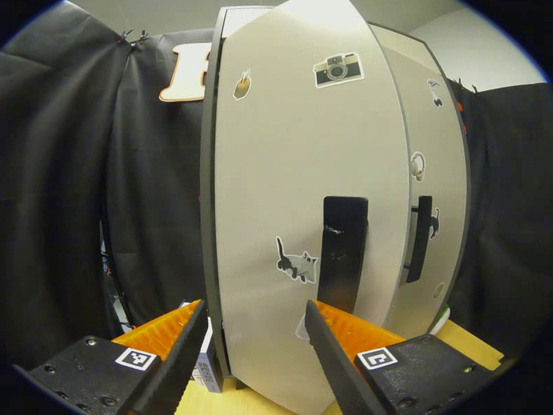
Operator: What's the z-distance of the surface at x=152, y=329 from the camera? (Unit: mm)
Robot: 87 mm
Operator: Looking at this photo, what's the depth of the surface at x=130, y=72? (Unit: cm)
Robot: 51.5 cm
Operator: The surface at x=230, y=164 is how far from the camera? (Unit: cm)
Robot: 26.4 cm
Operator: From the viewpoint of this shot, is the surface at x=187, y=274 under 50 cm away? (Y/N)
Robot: N
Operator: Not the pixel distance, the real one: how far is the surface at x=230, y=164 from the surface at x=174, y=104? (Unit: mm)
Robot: 499 mm
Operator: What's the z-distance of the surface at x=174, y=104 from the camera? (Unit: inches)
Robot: 22.1 in
